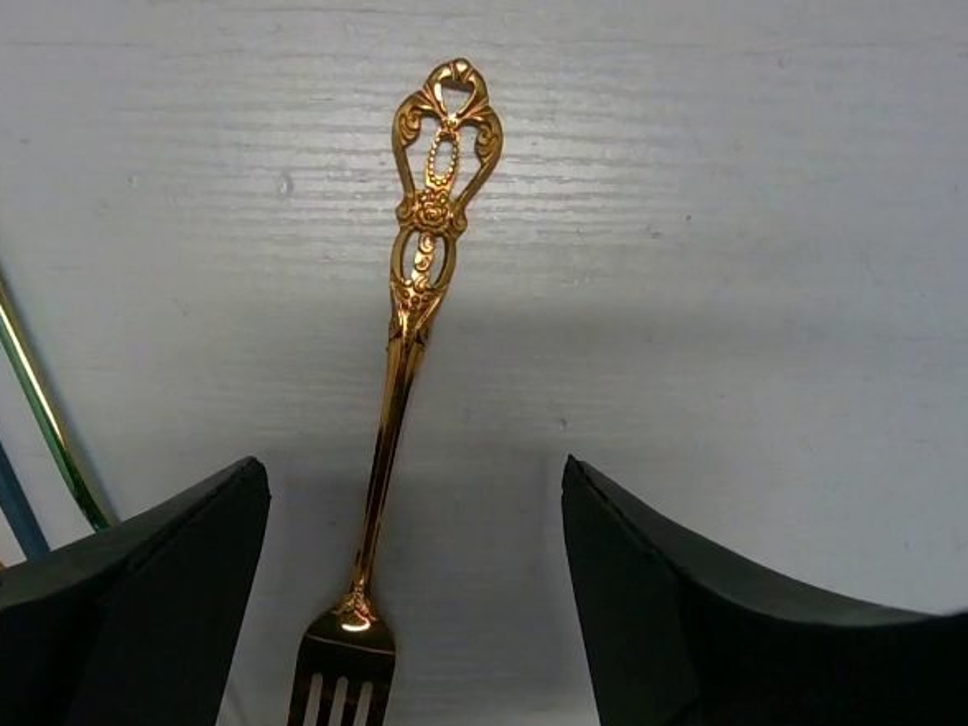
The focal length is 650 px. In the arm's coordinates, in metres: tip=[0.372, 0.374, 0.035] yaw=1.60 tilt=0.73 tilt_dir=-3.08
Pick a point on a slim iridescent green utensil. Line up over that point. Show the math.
Slim iridescent green utensil: at (63, 451)
Where the gripper would land: (418, 458)
Gap right in the picture ≈ -0.091 m
Gap up in the picture ≈ 0.002 m
Picture right, in the arm's axes = (cos(yaw), sin(yaw)) = (cos(1.60), sin(1.60)) = (-0.029, 1.000)
Picture up, in the arm's axes = (-sin(yaw), cos(yaw)) = (-1.000, -0.029)
Move = gap right × picture right + gap up × picture up = -0.091 × (-0.029, 1.000) + 0.002 × (-1.000, -0.029) = (0.001, -0.091) m
New position = tip + move = (0.372, 0.374) + (0.001, -0.091) = (0.373, 0.283) m
Distance to move = √(0.001² + (-0.091)²) = 0.091 m
Lined up to begin with (within 0.02 m)? 0.091 ≥ 0.02, so no
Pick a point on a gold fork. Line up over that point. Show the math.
Gold fork: at (348, 642)
Where the gripper would land: (418, 458)
Gap right in the picture ≈ -0.020 m
Gap up in the picture ≈ -0.051 m
Picture right, in the arm's axes = (cos(yaw), sin(yaw)) = (cos(1.60), sin(1.60)) = (-0.029, 1.000)
Picture up, in the arm's axes = (-sin(yaw), cos(yaw)) = (-1.000, -0.029)
Move = gap right × picture right + gap up × picture up = -0.020 × (-0.029, 1.000) + (-0.051) × (-1.000, -0.029) = (0.052, -0.019) m
New position = tip + move = (0.372, 0.374) + (0.052, -0.019) = (0.424, 0.355) m
Distance to move = √(0.052² + (-0.019)²) = 0.055 m
Lined up to begin with (within 0.02 m)? 0.055 ≥ 0.02, so no
